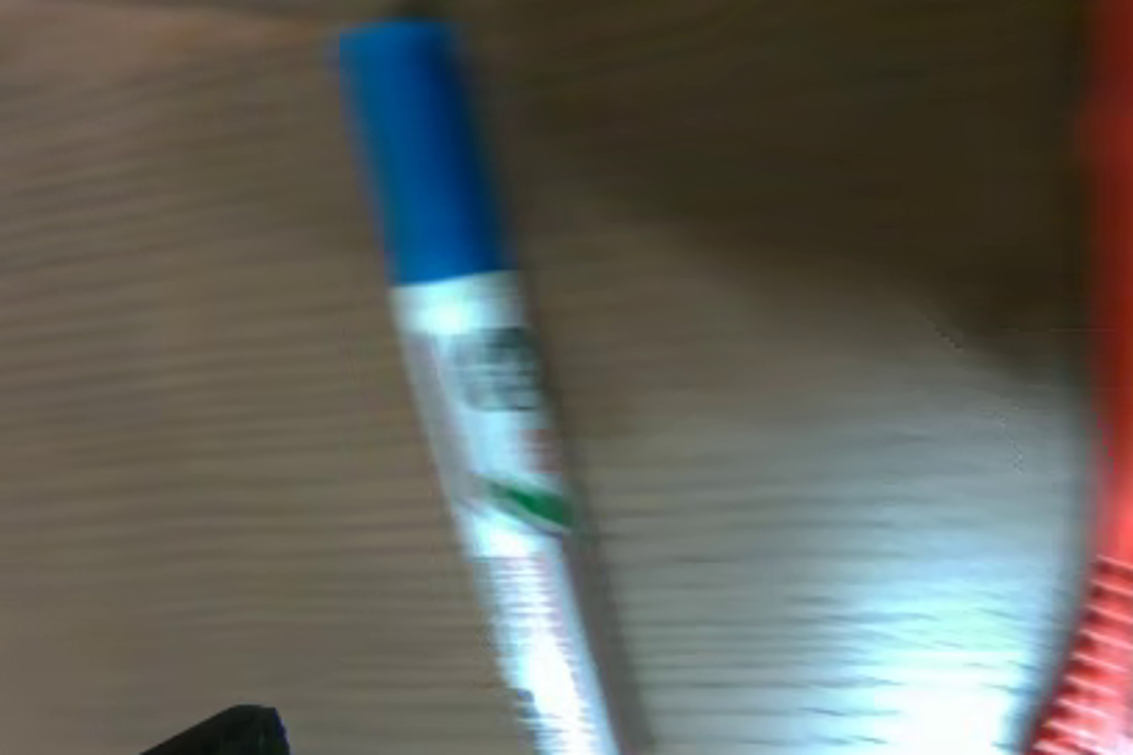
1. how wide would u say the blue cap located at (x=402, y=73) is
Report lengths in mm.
17 mm
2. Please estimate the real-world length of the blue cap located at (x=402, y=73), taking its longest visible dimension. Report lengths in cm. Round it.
4 cm
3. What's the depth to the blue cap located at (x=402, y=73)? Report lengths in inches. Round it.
5 in
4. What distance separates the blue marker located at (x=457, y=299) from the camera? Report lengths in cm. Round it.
14 cm
